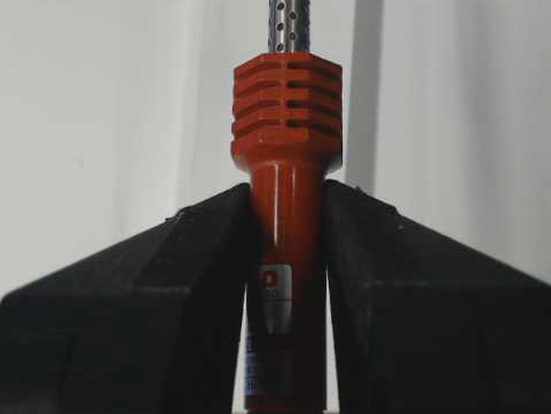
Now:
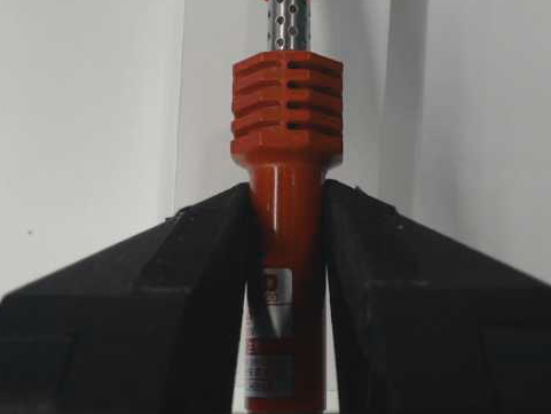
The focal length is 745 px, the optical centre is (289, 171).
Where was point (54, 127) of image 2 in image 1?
[101, 91]
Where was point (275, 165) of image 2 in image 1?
moved
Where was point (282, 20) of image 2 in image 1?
moved
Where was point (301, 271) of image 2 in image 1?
moved
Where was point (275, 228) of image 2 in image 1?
moved
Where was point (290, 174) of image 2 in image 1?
moved
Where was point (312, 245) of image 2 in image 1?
moved
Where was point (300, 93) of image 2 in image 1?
moved
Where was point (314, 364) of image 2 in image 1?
on the gripper
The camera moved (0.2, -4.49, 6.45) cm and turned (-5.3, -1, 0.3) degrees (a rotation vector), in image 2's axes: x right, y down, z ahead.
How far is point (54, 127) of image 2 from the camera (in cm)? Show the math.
Same point in image 1: (101, 91)
Lens distortion: small
Without the rotation = (101, 91) rotated by (5.3, 1, -0.3) degrees = (112, 22)
Parallax in y = 22 - 127 = -105 px
Pixels from centre = 22 - 171 = -149 px
Depth = (focal length · move down - pixels from centre · move ahead) / parallax = (745 · (-4.49) - (-149) · 6.45) / (-105) = (-3345.05 - (-961.05)) / (-105) = -2384 / (-105) = 22.7 cm
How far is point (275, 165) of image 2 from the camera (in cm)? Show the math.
Same point in image 1: it moved, so can't triangulate
Depth by eye ≈ 15.1 cm
